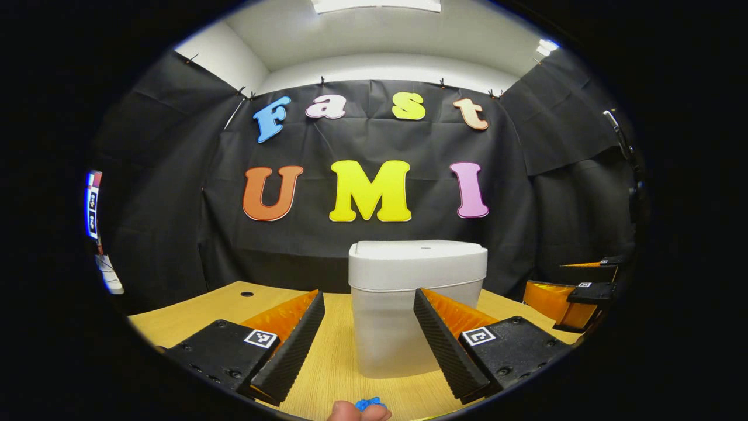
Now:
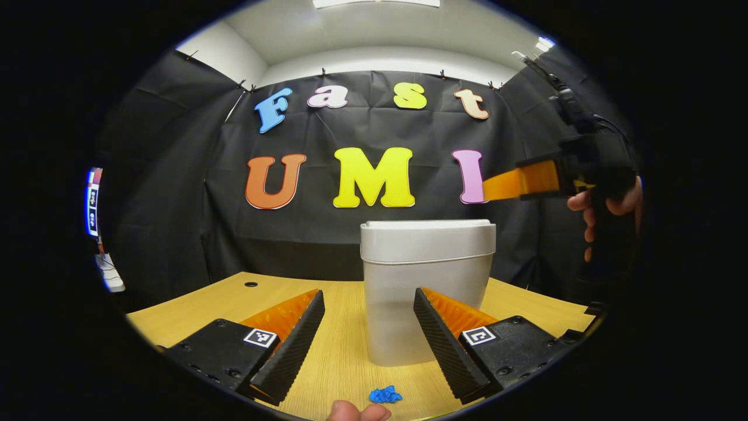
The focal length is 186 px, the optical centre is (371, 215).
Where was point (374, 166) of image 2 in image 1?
[370, 179]
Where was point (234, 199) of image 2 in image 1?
[231, 209]
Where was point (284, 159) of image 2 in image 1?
[281, 170]
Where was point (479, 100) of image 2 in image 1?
[479, 110]
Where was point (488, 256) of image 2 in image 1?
[478, 281]
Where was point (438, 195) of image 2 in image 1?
[435, 209]
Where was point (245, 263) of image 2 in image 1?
[242, 273]
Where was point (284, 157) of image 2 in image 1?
[282, 168]
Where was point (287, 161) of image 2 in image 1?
[284, 173]
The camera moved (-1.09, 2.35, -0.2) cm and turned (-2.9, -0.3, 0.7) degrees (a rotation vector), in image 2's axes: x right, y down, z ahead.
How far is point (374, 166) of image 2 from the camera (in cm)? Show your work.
Same point in image 1: (370, 179)
Lens distortion: too large to triangulate
Estimated depth ≈ 72.6 cm
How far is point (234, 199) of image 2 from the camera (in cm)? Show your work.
Same point in image 1: (231, 209)
Lens distortion: too large to triangulate
Estimated depth ≈ 65.2 cm
